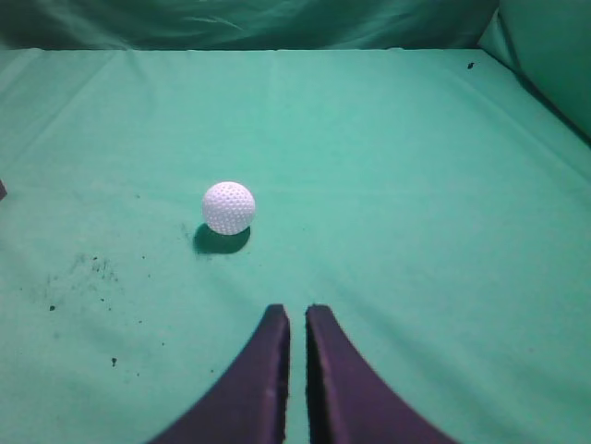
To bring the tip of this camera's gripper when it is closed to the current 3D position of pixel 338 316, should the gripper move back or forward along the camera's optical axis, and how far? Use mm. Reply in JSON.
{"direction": "forward", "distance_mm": 164}

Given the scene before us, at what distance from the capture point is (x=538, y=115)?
0.487m

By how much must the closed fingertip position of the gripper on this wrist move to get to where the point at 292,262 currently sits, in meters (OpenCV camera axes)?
(-0.003, 0.015, 0.203)

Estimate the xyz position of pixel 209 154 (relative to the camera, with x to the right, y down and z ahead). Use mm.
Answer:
(-86, -49, 443)

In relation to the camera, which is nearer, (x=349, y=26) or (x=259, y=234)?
(x=259, y=234)

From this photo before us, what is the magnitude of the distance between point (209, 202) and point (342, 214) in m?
0.107

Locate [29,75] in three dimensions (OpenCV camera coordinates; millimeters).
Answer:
(-361, -175, 614)

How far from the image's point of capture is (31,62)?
2.142 ft

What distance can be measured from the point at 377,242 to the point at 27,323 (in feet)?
0.787

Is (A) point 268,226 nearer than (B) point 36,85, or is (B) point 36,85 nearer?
(A) point 268,226

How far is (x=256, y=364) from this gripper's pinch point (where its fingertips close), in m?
0.037

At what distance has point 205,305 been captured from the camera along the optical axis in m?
0.295

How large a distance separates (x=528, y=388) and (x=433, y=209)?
15.6 centimetres

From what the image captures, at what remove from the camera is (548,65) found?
1.656 ft

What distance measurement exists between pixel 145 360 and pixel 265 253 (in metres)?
0.108

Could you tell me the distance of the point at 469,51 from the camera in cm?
64.4

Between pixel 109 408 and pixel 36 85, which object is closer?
pixel 109 408

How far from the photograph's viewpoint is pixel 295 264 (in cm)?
32.3

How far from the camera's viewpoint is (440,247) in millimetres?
333

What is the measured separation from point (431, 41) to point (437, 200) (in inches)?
14.62

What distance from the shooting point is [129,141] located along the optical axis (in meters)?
0.467

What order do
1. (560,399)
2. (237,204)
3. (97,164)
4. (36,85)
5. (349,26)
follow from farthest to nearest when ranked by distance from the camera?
(349,26) → (36,85) → (97,164) → (237,204) → (560,399)

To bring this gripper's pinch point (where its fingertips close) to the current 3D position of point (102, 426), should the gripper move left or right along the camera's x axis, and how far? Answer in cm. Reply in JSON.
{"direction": "left", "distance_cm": 9.9}

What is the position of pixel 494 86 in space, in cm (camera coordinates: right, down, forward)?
(23.7, -14.3, 54.9)

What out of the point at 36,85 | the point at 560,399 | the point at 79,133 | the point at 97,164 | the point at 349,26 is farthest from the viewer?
the point at 349,26

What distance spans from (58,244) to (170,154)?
13.8 centimetres

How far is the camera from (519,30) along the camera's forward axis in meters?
0.558
